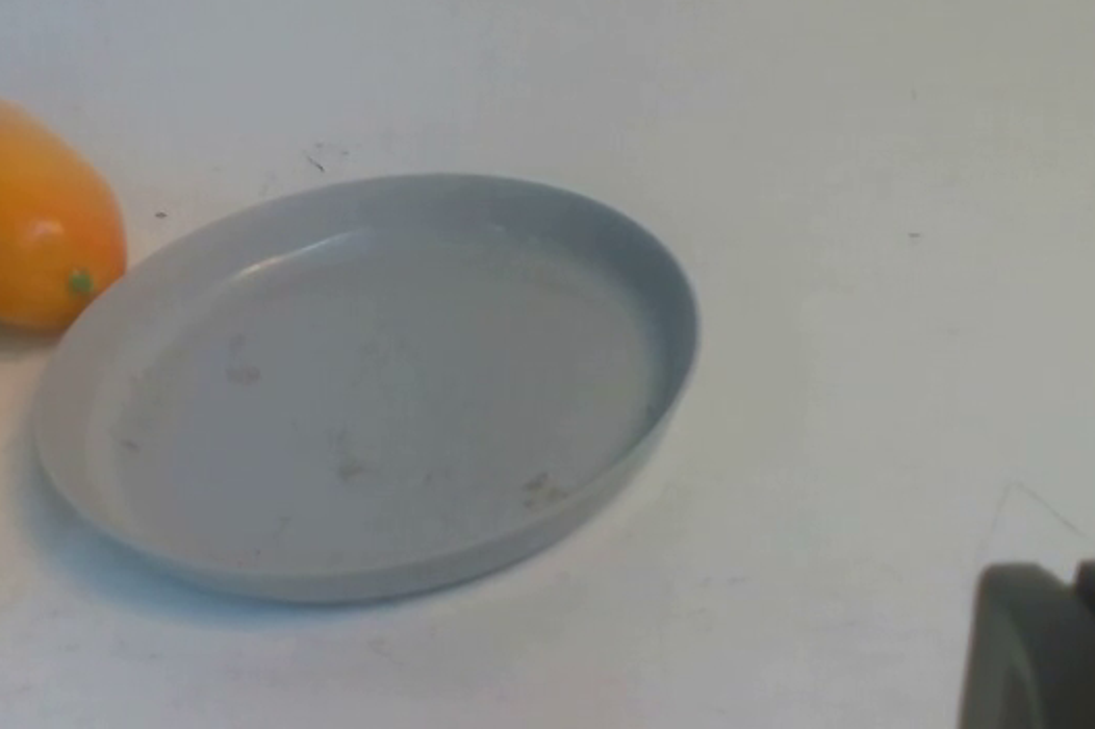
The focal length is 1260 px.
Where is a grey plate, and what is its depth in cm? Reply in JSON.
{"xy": [615, 298], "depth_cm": 41.2}
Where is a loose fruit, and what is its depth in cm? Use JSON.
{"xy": [11, 215], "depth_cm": 40.1}
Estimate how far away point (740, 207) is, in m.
0.453
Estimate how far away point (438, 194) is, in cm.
44.9
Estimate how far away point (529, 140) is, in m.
0.505
